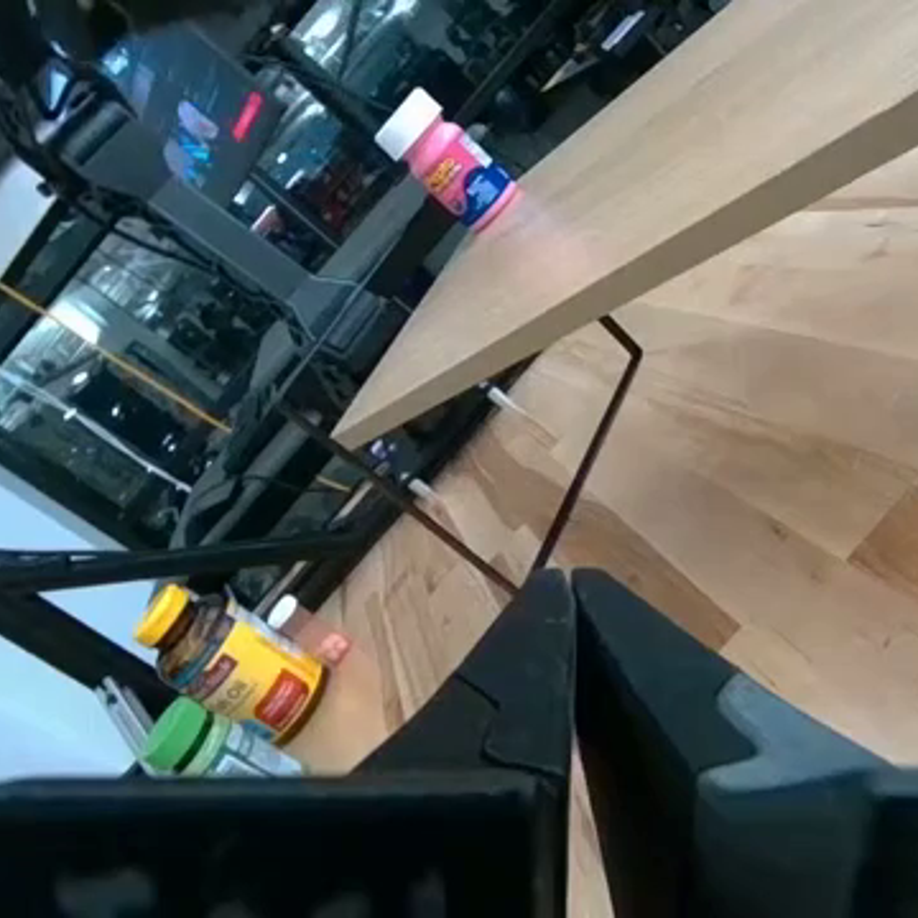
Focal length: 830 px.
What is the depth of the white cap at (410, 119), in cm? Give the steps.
True size ~ 3.9 cm
Edges: (383, 148), (431, 99)
Size in pixels = sqrt((431 - 383)**2 + (148 - 99)**2) = 69 px
Distance = focal length * true size / size in pixels = 830 * 3.9 / 69 = 46.9 cm
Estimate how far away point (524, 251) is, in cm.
36.4
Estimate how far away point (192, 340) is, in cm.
295.5
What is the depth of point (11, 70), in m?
0.608
